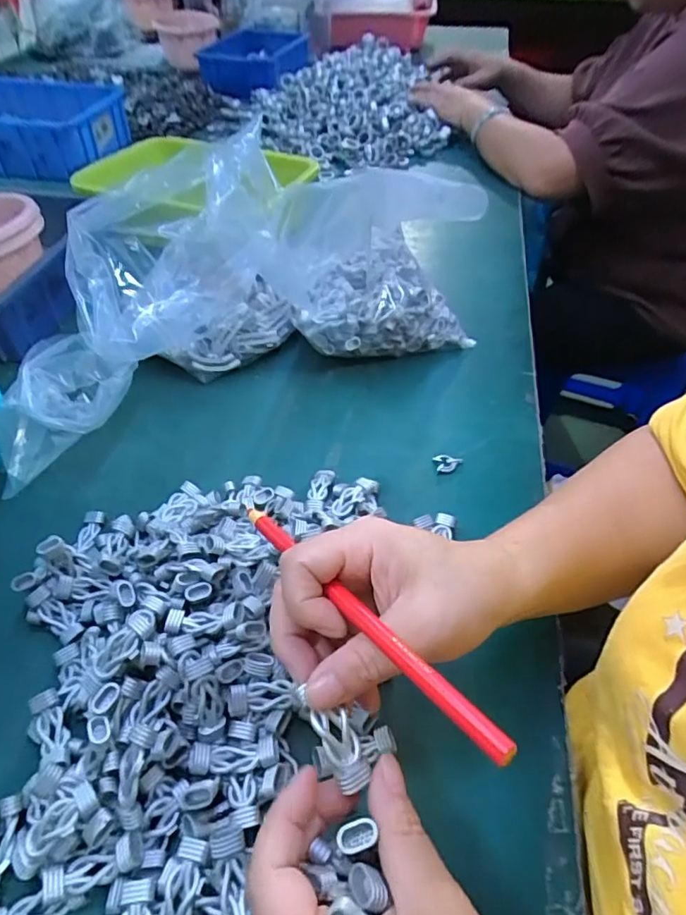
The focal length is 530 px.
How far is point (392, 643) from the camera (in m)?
0.229
